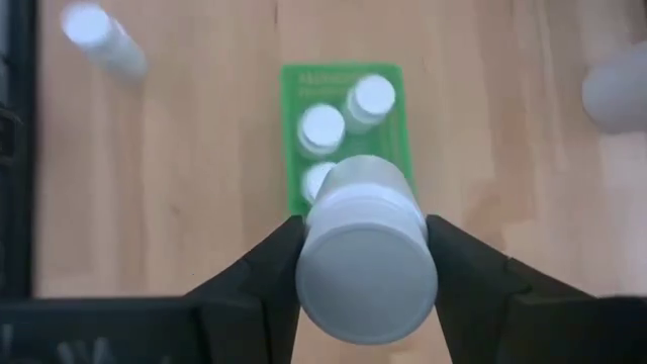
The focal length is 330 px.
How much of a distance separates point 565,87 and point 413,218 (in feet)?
1.397

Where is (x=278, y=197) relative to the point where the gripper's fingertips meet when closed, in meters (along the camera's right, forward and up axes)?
(-0.056, 0.229, 0.001)

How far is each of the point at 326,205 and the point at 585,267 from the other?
424 mm

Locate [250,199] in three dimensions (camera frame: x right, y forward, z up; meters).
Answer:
(-0.074, 0.335, -0.019)

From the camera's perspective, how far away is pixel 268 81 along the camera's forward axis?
349mm

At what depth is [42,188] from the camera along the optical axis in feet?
1.019

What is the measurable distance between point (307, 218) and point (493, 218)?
0.335m

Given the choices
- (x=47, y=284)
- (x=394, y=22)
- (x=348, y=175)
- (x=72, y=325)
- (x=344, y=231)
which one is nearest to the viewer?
(x=72, y=325)

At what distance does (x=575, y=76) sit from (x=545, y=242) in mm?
208

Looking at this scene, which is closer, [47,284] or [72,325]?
[72,325]

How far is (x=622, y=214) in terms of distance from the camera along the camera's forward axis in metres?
0.389

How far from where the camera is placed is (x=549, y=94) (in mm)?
393

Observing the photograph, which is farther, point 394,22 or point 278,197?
point 394,22

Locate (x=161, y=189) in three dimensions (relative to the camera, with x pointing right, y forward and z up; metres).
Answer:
(-0.160, 0.325, -0.009)

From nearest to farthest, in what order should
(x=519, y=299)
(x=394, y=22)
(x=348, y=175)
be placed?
1. (x=519, y=299)
2. (x=348, y=175)
3. (x=394, y=22)

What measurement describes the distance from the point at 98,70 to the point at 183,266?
21.5 centimetres

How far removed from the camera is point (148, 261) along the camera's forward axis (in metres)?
0.316

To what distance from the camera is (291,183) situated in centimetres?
29.2

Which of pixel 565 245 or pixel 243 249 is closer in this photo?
pixel 243 249

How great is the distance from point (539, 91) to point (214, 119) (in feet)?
1.240

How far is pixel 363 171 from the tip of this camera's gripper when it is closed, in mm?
22

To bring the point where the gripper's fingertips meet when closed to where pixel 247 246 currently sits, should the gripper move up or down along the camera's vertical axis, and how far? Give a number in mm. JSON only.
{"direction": "down", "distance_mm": 47}

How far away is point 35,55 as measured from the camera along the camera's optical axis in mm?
323

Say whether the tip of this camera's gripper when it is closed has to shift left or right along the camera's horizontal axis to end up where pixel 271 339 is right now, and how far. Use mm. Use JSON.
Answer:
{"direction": "left", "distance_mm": 21}

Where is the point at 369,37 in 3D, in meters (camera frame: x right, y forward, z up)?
(0.052, 0.369, 0.161)

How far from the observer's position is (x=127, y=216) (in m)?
0.318

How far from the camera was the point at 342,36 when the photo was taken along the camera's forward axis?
0.365 meters
